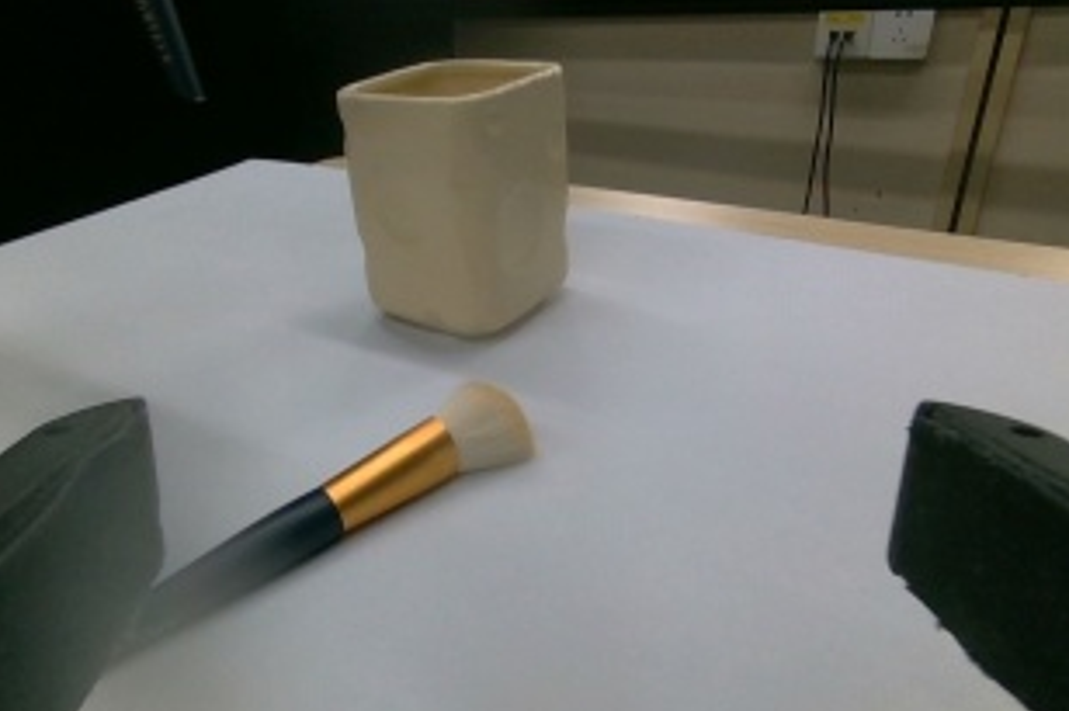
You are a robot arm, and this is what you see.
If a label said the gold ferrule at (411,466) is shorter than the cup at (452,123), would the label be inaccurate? No.
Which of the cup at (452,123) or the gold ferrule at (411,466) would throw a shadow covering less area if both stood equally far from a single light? The gold ferrule.
